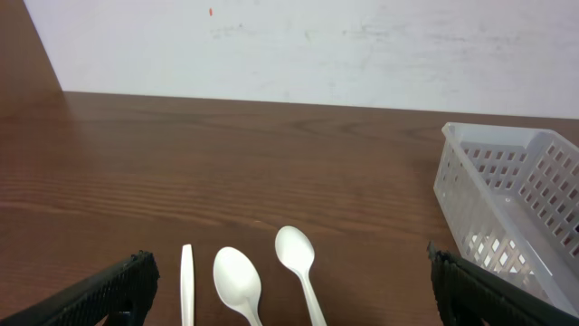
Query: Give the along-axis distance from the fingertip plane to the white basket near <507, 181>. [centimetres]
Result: 23.7cm.
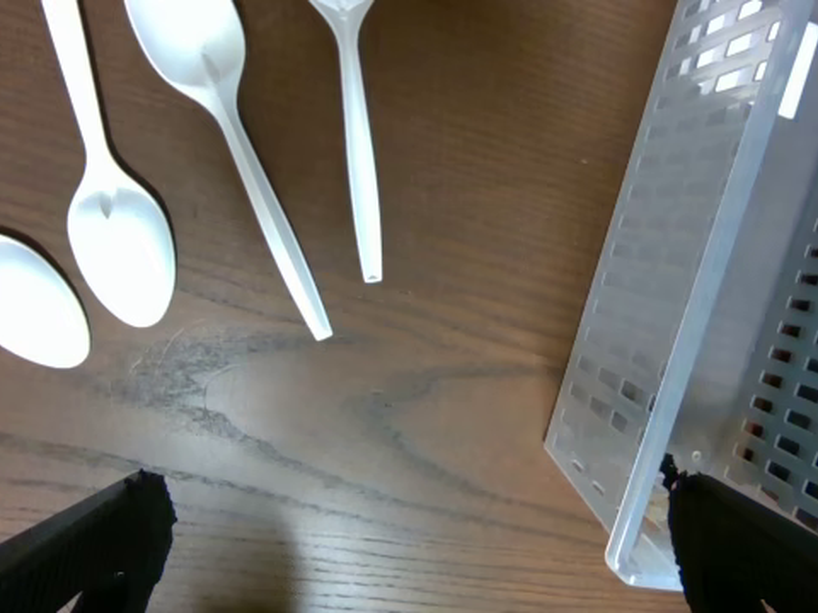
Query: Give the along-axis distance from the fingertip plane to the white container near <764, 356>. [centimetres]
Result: 17.8cm.
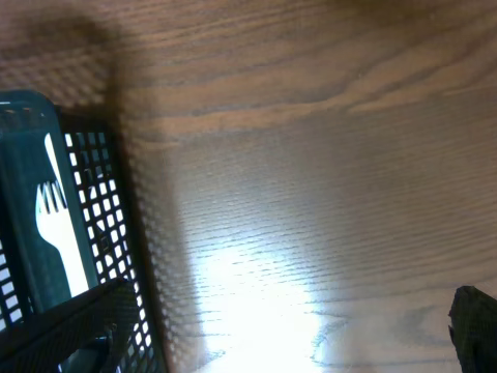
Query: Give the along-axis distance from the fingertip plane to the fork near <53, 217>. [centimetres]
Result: 16.6cm.
